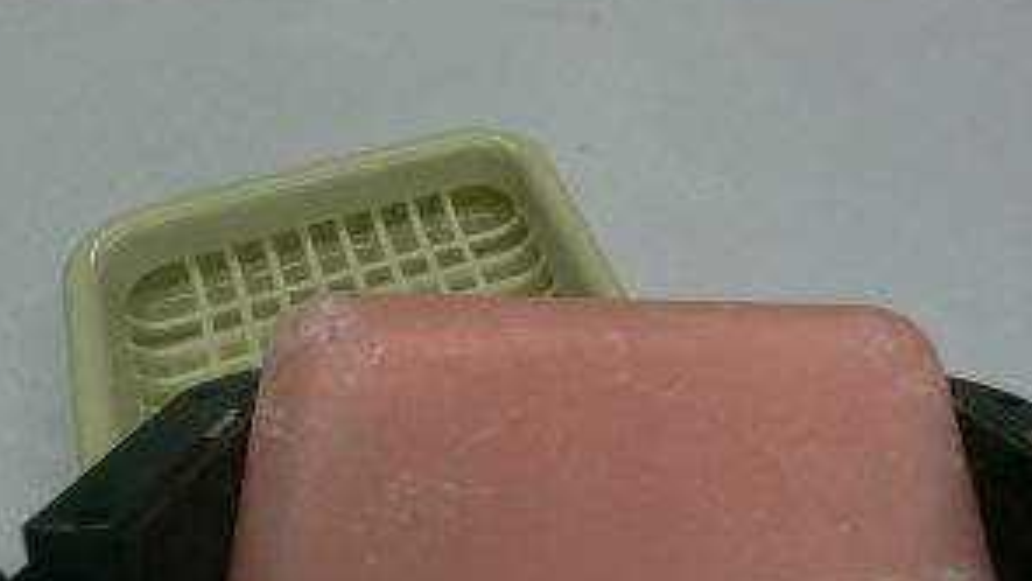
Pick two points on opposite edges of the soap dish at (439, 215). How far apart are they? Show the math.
Real size: about 12.2 cm
Edges: (70, 350), (567, 193)
Apparent size = sqrt((567 - 70)^2 + (350 - 193)^2) = 521 px
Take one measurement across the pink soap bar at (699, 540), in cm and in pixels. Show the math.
Real size: about 6.6 cm
Edges: (236, 540), (981, 540)
Apparent size = 981 - 236 = 745 px
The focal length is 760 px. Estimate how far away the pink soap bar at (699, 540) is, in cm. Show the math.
Distance = focal length * real size / apparent size = 760 * 6.6 / 745 = 6.7 cm
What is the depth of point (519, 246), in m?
0.201
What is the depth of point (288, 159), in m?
0.241
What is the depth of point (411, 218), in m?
0.207
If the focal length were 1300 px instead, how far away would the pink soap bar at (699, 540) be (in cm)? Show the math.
Distance = focal length * real size / apparent size = 1300 * 6.6 / 745 = 11.5 cm
